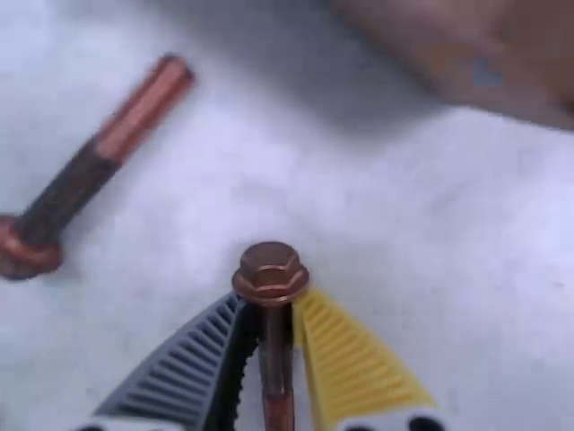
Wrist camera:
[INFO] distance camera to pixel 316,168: 10 cm
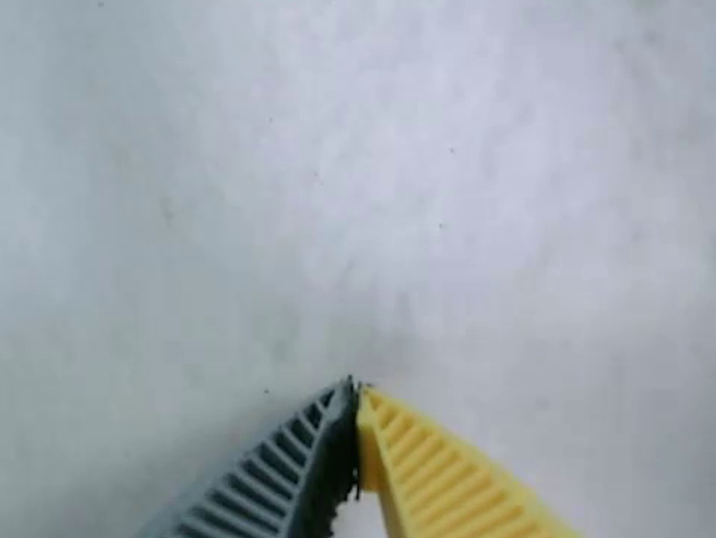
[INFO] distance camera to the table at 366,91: 16 cm
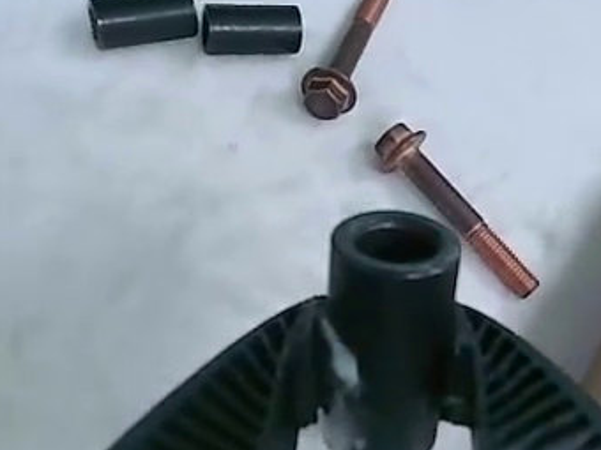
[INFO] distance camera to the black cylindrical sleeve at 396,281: 11 cm
